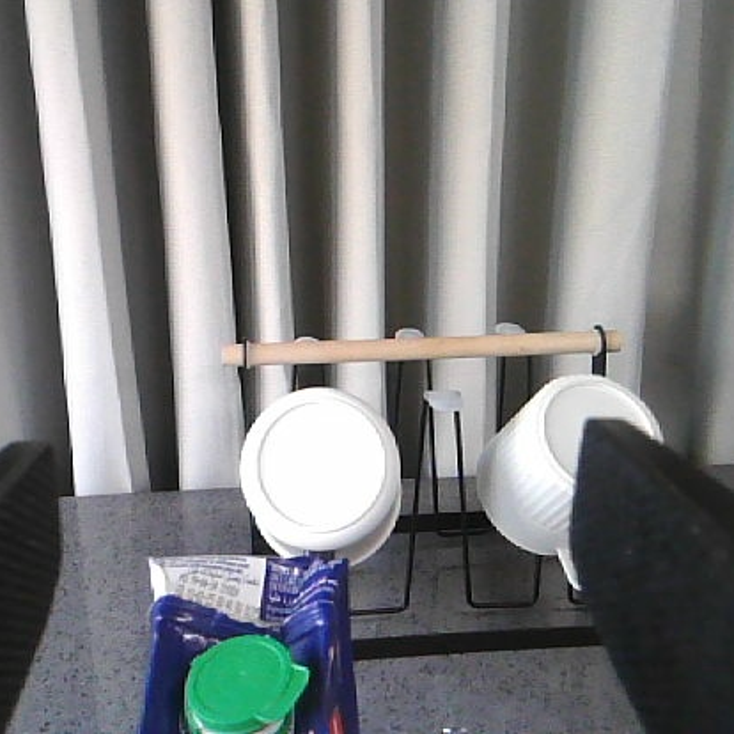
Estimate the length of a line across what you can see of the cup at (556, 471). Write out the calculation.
True size ~ 11.4 cm
Edges: (517, 545), (607, 380)
Size in pixels = sqrt((607 - 517)**2 + (545 - 380)**2) = 188 px
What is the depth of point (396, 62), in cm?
62.4
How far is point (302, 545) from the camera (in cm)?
45.1
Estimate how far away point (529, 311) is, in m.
0.707
